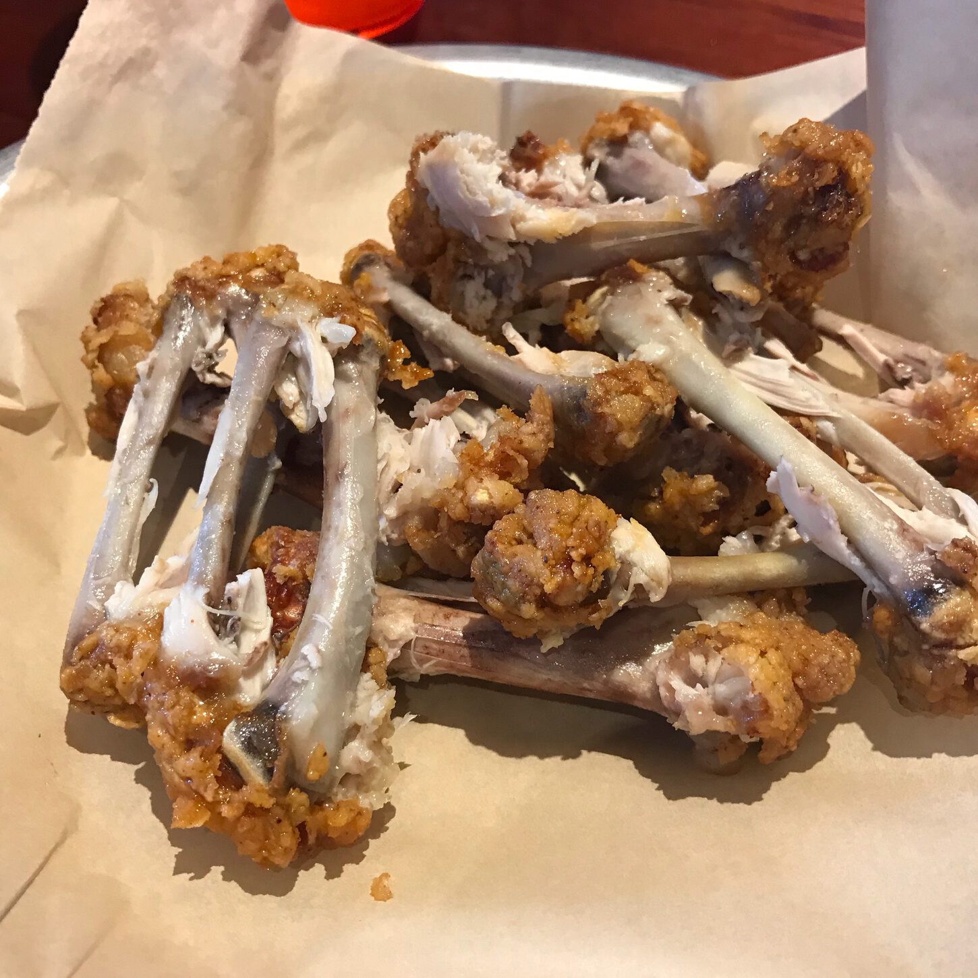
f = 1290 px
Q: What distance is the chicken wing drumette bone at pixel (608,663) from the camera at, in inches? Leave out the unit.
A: 7.0
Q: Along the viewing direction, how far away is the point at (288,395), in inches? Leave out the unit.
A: 7.4
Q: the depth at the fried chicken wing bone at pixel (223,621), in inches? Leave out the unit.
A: 6.8
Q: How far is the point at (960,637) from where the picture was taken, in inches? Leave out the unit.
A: 6.5
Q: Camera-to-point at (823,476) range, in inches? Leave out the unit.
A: 7.0
